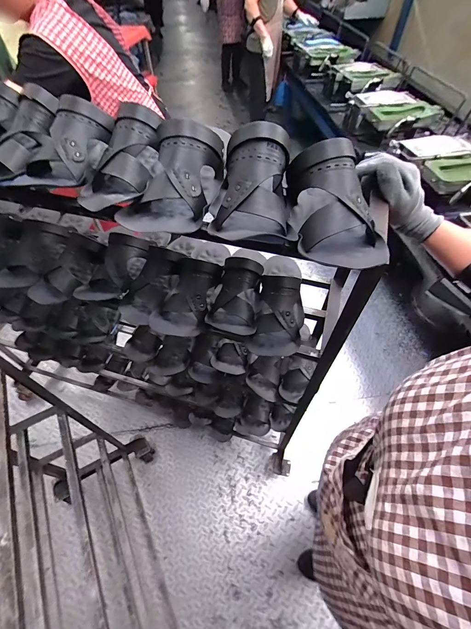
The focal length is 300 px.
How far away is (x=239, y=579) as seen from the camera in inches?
44.00

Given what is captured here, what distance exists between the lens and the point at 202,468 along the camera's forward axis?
134.2 cm

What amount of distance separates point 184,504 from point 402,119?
2.31 metres

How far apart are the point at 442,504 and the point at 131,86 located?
1458 millimetres

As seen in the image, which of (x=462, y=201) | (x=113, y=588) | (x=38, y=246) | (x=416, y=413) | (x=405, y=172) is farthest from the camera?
(x=462, y=201)

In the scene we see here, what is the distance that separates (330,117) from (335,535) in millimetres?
2466

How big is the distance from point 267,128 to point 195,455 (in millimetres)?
1335

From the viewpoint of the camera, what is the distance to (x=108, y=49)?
1.03 m

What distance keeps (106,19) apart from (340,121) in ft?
5.42

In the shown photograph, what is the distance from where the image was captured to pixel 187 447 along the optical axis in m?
1.38

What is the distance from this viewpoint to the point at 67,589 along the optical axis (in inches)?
42.64

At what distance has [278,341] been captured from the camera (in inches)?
23.93

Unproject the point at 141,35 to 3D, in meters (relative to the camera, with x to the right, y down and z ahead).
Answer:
(-0.623, -1.857, 1.992)

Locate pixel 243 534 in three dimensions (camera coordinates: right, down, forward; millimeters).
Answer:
(32, 881, 1201)

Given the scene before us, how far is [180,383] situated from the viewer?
1.10 metres

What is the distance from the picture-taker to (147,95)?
118.8 cm

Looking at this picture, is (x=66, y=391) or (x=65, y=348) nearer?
(x=65, y=348)

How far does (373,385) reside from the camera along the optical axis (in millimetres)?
1594

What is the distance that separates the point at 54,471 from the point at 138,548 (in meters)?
0.44

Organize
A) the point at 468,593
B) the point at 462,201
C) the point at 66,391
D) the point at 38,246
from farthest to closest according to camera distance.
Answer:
the point at 66,391 → the point at 462,201 → the point at 38,246 → the point at 468,593

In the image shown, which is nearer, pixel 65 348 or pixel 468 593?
pixel 468 593

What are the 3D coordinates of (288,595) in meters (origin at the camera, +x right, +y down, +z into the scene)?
(0.194, 1.026, 1.093)

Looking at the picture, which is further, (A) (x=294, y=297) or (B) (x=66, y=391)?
(B) (x=66, y=391)
